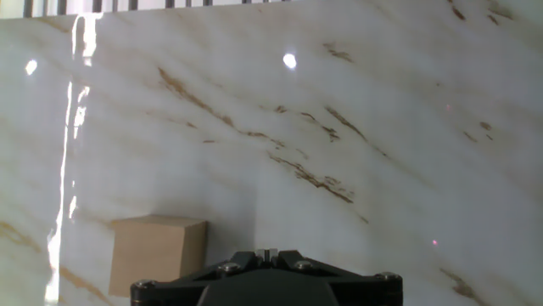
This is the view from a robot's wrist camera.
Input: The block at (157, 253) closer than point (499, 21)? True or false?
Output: true
